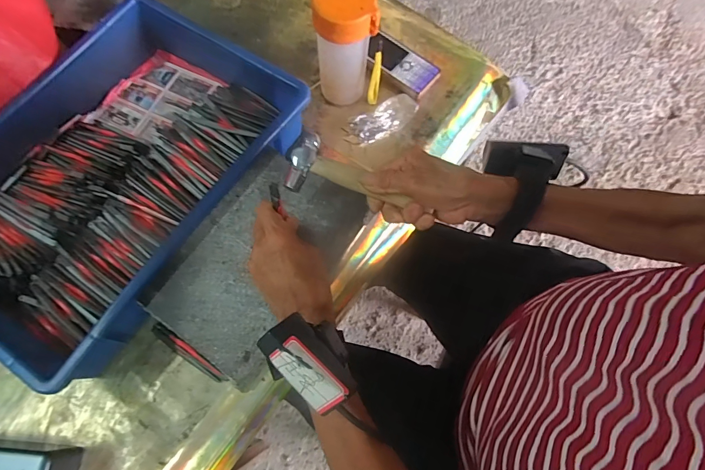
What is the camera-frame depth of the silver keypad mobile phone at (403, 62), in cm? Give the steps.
Edge pixels: (369, 43), (438, 79)
Actual size across the line of sight ≈ 11.0 cm
Size in the image = √((438 - 369)² + (79 - 43)²) = 78 px
Focal length ≈ 370 px
Distance = focal length · actual size / size in the image = 370 · 11.0 / 78 = 52.2 cm
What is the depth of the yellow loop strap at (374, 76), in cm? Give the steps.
Edge pixels: (382, 41), (370, 105)
Actual size across the line of sight ≈ 8.3 cm
Size in the image = √((382 - 370)² + (105 - 41)²) = 65 px
Distance = focal length · actual size / size in the image = 370 · 8.3 / 65 = 47.2 cm
